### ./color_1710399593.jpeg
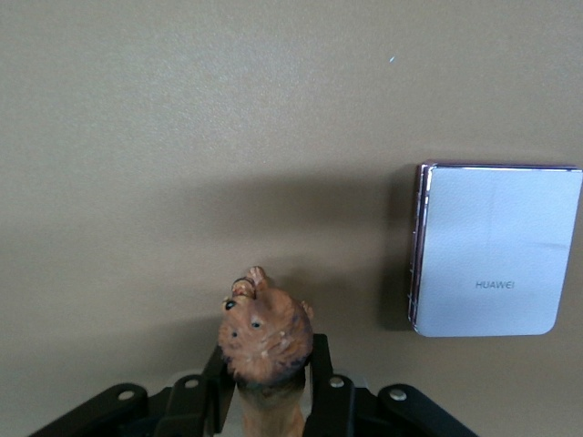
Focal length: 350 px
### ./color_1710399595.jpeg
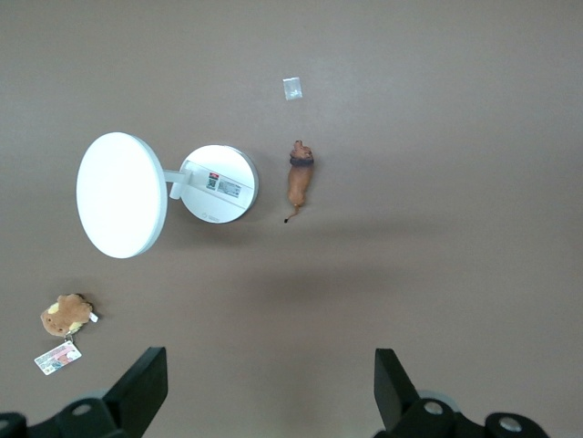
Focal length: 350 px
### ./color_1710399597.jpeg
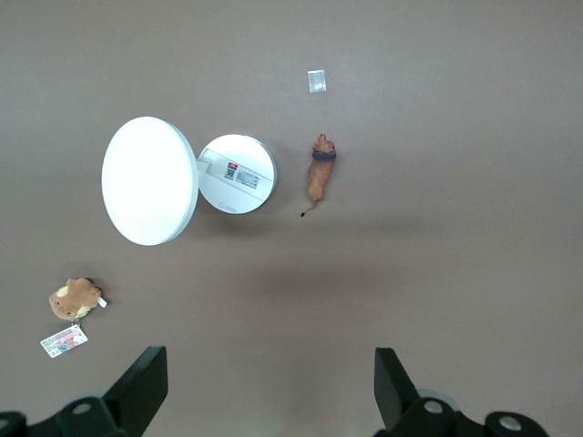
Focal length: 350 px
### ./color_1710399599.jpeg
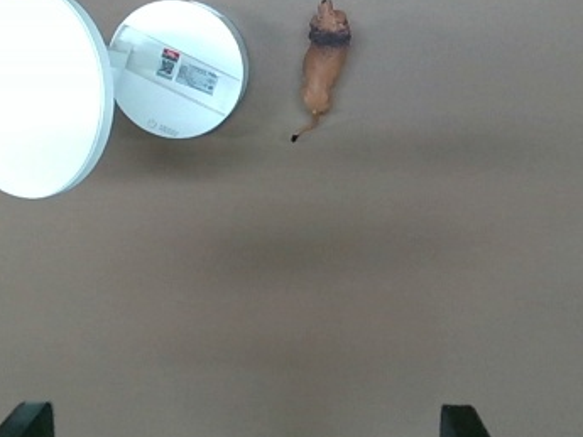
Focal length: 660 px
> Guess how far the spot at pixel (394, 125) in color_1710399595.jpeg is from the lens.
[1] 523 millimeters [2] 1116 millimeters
1
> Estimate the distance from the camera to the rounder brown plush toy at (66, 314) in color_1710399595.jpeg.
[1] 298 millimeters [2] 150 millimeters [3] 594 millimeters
3
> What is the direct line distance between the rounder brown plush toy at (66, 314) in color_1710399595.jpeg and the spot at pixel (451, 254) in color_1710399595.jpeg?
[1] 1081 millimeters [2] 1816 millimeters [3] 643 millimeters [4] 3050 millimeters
3
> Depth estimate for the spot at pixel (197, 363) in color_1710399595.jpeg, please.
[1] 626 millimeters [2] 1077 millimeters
1
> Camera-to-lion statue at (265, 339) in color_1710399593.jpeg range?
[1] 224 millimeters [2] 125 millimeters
2
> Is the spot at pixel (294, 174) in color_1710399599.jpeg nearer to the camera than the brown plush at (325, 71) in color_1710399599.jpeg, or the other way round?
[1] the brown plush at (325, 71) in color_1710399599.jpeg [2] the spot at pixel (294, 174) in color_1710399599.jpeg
1
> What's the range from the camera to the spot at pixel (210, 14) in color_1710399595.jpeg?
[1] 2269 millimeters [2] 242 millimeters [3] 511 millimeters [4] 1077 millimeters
3
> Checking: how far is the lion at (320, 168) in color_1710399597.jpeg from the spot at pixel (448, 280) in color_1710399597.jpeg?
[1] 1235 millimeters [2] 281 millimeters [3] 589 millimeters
2
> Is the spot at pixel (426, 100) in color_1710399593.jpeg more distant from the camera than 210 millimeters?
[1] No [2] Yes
1
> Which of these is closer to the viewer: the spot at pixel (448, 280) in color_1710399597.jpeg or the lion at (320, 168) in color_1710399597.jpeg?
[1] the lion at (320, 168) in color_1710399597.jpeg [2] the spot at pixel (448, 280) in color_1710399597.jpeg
1
